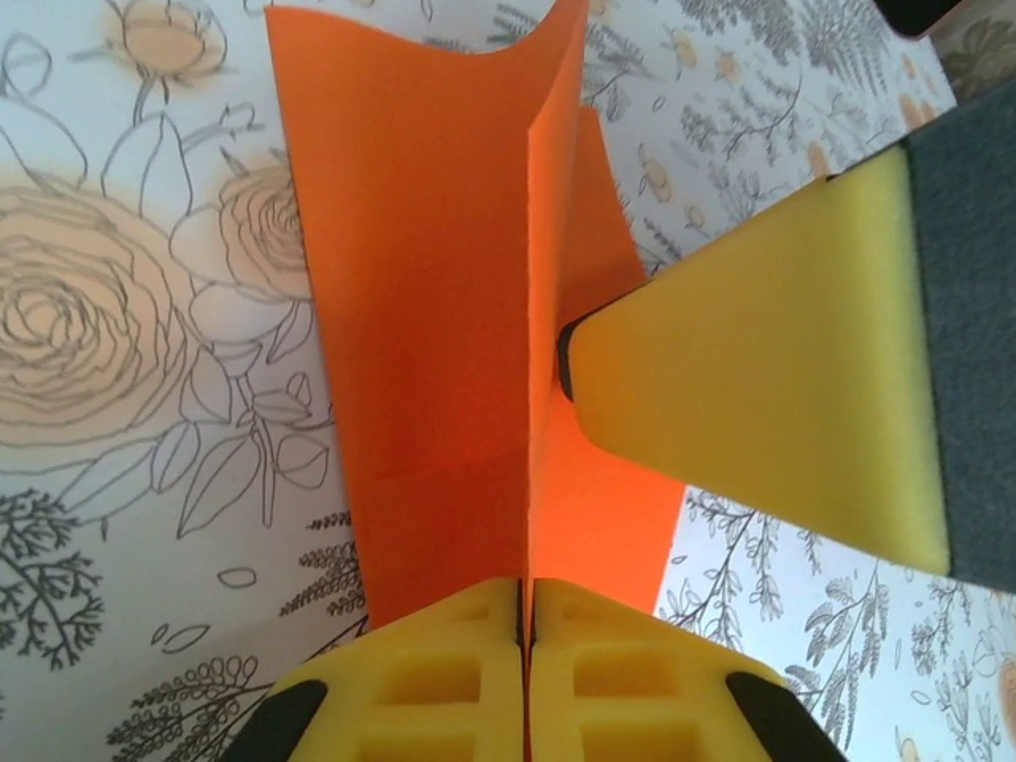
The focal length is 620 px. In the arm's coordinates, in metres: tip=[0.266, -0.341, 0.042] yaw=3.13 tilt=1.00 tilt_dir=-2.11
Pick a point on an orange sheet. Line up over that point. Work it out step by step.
Orange sheet: pixel (464, 226)
Where the gripper would land: (525, 608)
Offset right in the image ≈ -0.003 m
Offset up in the image ≈ 0.075 m
Image right, in the arm's axes = (cos(yaw), sin(yaw)) = (cos(3.13), sin(3.13)) = (-1.000, 0.012)
Image up, in the arm's axes = (-sin(yaw), cos(yaw)) = (-0.012, -1.000)
Move = offset right * image right + offset up * image up = -0.003 * (-1.000, 0.012) + 0.075 * (-0.012, -1.000) = (0.002, -0.075) m
Goal = tip + move = (0.266, -0.341) + (0.002, -0.075) = (0.268, -0.416) m
Length of the move = sqrt(0.002^2 + (-0.075)^2) = 0.075 m
Already lined up (within 0.02 m)? 0.075 >= 0.02, so no
